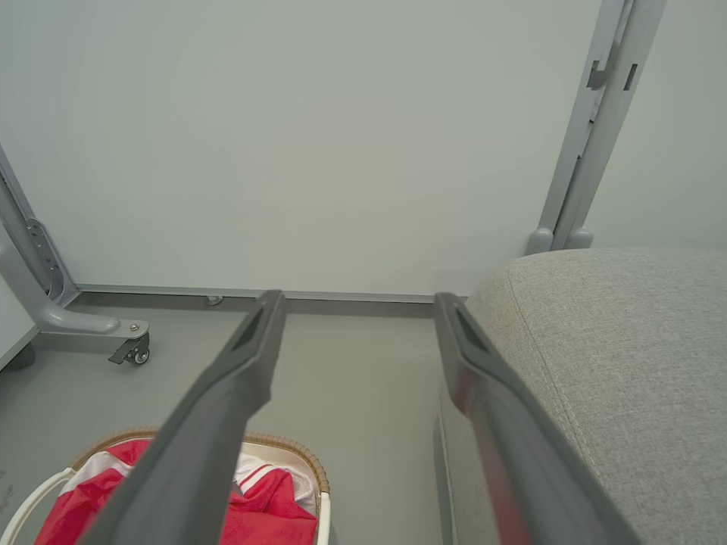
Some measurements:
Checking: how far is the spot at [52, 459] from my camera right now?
approx. 547 millimetres
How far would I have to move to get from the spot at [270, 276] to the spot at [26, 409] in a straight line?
approx. 494 millimetres
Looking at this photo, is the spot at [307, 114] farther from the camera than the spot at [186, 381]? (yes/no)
no
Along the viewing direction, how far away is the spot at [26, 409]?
approx. 615 millimetres
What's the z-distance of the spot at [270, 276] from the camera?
approx. 757 millimetres
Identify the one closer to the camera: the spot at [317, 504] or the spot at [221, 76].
the spot at [317, 504]
